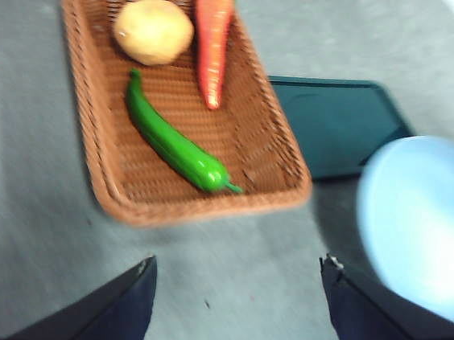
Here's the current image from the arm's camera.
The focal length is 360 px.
How far ahead, along the approach direction, is the potato seen at (153, 30) from the gripper fingers (centimeters)? A rough figure will do. Tell me briefly.
Answer:
29 cm or so.
How far ahead, along the approach direction, is the carrot seen at (212, 48) from the gripper fingers (centimeters)? A rough figure will do. Tell me briefly.
Answer:
33 cm or so.
How far ahead, along the approach direction, is the dark green board seen at (336, 120) from the gripper fingers (centimeters)? A rough figure will do. Tell me briefly.
Answer:
40 cm or so.
Camera view: the dark green board seen at (336, 120) left or right of the gripper? Tell me briefly.
Answer:
Right.
lateral/vertical alignment correction for the carrot seen at (212, 48)
(Unit: centimeters) A rough figure will do. Tell me briefly.
Answer:
You'd go 3 cm left and 8 cm up.
